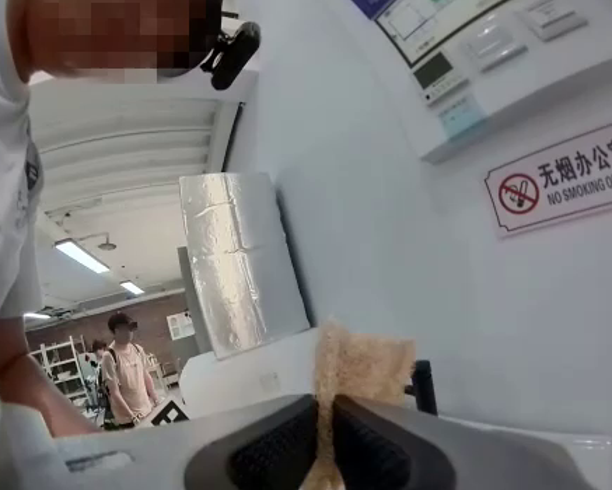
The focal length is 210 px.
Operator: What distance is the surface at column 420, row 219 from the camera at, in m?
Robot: Roughly 0.408 m.
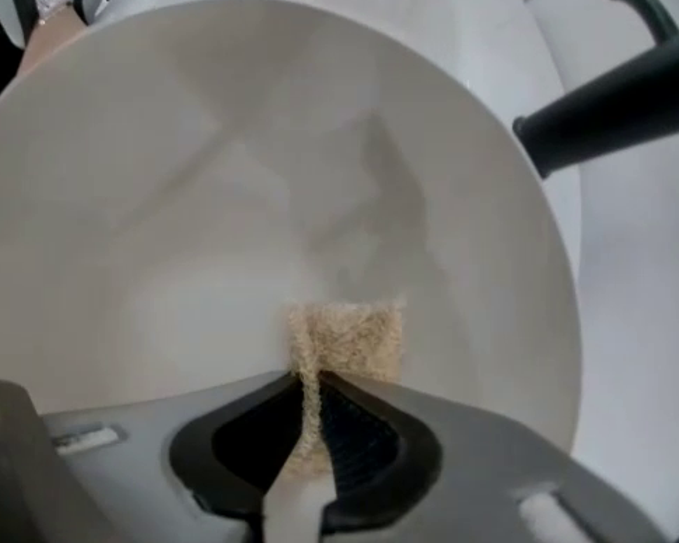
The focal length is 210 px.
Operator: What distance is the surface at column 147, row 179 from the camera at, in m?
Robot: Roughly 0.088 m.
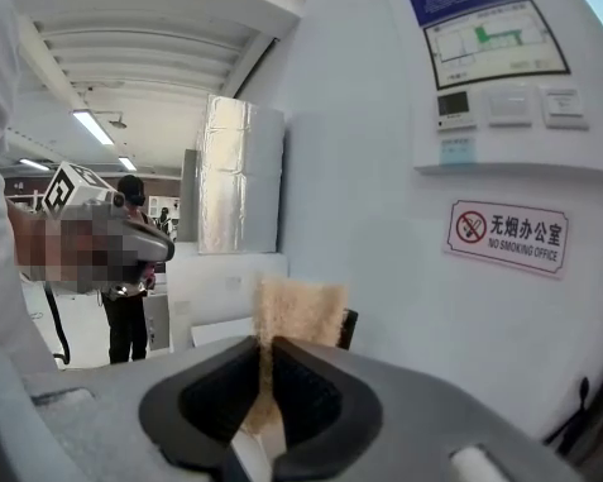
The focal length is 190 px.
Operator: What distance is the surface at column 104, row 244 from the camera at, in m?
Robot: Roughly 0.140 m.
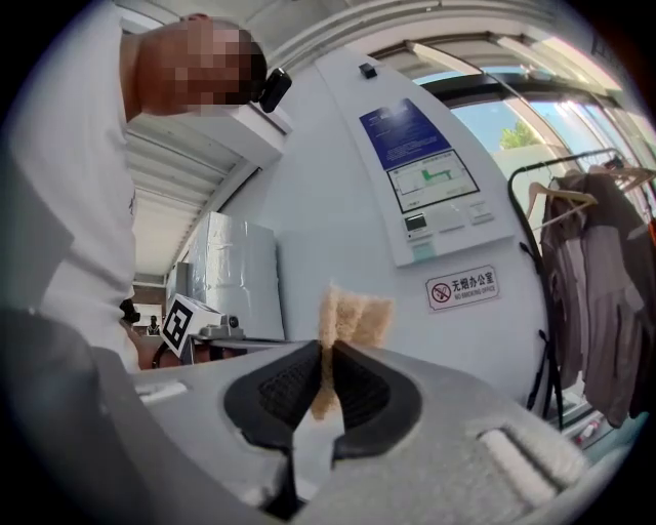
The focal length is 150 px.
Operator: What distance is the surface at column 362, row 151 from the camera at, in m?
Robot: Roughly 0.661 m.
